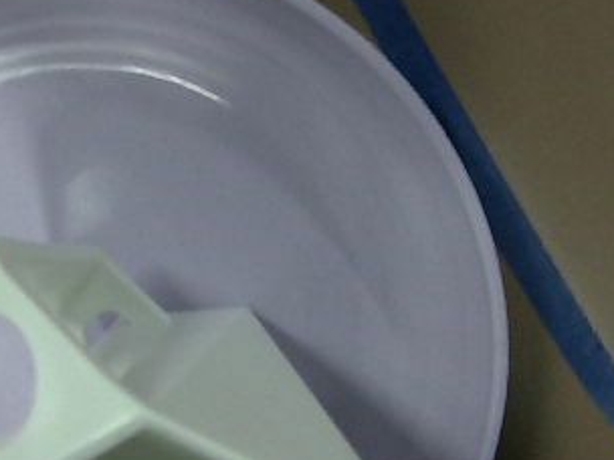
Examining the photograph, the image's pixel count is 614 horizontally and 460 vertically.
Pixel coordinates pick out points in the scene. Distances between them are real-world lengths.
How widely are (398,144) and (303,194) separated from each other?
2.8 centimetres

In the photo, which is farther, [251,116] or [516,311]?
[516,311]

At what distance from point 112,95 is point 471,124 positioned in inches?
3.48

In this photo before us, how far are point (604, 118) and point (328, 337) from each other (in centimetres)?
8.7

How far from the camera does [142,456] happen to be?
0.238m

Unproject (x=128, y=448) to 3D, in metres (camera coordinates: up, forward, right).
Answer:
(-0.056, 0.236, -0.046)

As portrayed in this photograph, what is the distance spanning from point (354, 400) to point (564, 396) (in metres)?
0.056

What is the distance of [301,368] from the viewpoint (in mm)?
239

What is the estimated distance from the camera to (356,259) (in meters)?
0.233

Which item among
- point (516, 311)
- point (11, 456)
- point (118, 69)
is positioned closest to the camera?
point (11, 456)

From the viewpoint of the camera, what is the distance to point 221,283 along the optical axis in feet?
0.768

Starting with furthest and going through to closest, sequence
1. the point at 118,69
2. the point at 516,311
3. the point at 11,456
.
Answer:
the point at 516,311, the point at 118,69, the point at 11,456

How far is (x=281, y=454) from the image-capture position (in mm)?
159

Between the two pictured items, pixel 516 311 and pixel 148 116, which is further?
pixel 516 311

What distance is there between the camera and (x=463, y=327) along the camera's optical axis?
0.227m

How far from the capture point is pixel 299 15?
20.3 centimetres

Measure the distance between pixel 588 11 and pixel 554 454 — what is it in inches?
4.52

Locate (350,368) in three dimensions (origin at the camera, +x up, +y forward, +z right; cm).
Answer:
(-3.5, 24.0, 1.1)

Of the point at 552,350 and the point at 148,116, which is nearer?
the point at 148,116

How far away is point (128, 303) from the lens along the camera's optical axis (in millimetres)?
222

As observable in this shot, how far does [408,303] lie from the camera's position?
233mm

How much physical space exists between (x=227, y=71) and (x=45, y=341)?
98 mm

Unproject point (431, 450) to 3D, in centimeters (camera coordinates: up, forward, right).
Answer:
(-5.5, 23.7, 3.1)
